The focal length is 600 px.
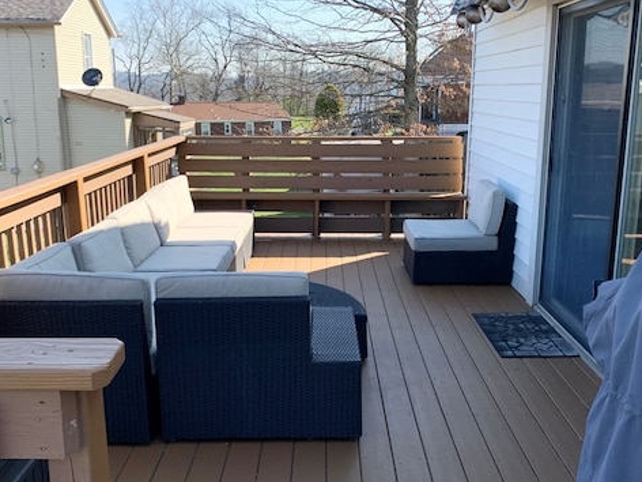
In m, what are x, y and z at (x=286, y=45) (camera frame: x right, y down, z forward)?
(-0.63, -3.53, 10.86)

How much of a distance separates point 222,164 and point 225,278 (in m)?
4.22

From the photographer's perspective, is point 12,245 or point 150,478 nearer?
point 150,478

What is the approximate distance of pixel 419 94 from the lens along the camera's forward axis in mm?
11071

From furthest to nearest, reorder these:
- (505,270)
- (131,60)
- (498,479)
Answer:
(131,60), (505,270), (498,479)

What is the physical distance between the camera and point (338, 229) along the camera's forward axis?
667cm

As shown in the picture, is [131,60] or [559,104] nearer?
[559,104]

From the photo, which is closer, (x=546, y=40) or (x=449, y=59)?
(x=546, y=40)

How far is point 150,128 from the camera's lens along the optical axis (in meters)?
16.5

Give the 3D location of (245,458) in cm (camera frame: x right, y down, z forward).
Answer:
(-32, 92, 259)

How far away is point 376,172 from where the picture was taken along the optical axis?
254 inches

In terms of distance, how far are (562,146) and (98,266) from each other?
2999 mm

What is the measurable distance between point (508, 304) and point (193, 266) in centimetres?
235

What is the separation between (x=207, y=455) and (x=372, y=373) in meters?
1.10

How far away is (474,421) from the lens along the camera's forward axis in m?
2.89

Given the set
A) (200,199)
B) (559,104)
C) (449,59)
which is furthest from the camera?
(449,59)

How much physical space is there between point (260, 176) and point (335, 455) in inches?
170

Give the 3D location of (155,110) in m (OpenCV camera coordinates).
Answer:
(-4.70, -3.70, 17.11)

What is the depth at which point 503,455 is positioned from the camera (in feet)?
8.56

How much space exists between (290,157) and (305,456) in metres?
4.30

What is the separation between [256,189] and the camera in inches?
259

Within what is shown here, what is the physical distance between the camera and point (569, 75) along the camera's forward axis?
3877 mm

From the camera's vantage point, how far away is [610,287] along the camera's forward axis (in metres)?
1.52
